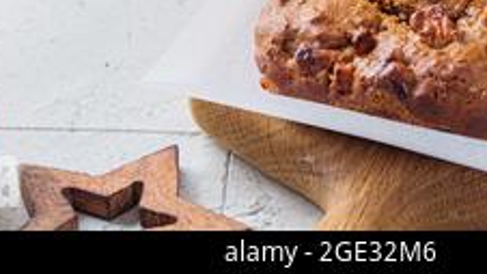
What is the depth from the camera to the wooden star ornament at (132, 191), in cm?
85.9
